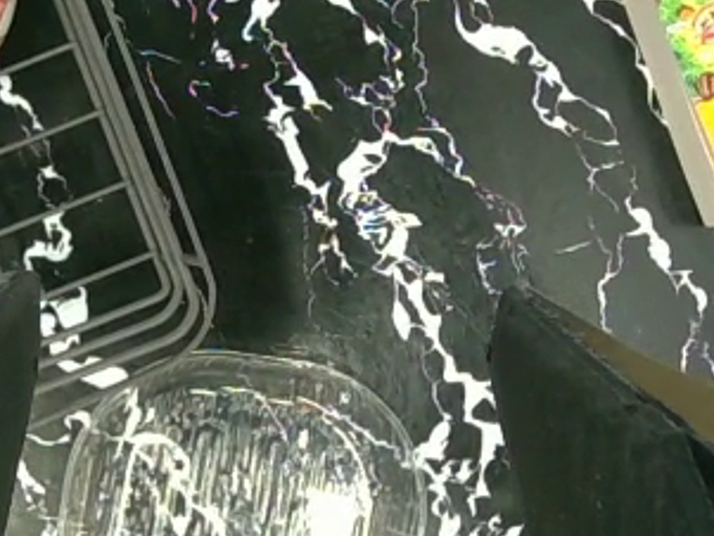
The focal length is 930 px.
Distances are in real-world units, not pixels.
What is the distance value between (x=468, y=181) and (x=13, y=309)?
29.1 cm

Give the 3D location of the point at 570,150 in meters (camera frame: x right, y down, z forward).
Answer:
(0.091, -0.051, 0.408)

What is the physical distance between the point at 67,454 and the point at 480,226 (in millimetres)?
198

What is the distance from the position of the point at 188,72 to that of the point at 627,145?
0.192 m

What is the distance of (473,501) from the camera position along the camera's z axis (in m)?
0.407

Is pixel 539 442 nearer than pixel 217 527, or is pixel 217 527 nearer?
pixel 539 442

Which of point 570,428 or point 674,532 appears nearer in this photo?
point 674,532

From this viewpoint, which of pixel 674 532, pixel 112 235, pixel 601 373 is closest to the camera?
pixel 674 532

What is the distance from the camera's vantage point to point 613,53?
0.410m

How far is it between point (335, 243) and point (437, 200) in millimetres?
47

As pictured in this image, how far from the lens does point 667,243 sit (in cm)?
41.5

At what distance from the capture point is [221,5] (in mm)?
386

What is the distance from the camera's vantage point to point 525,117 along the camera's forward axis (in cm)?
40.5

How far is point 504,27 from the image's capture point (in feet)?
1.323

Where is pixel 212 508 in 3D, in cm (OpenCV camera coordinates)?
(-6.1, 9.9, 39.1)

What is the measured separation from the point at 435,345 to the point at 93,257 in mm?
148

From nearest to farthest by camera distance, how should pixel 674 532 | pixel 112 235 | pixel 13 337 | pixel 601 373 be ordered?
pixel 674 532
pixel 601 373
pixel 13 337
pixel 112 235

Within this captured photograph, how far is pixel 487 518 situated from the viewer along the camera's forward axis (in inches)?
16.05

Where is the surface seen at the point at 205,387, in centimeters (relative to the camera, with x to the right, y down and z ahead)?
(-6.4, 5.0, 39.0)

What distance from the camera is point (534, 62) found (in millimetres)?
405

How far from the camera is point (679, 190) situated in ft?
1.363

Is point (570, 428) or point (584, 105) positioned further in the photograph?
point (584, 105)

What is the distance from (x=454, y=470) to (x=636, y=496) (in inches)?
12.46
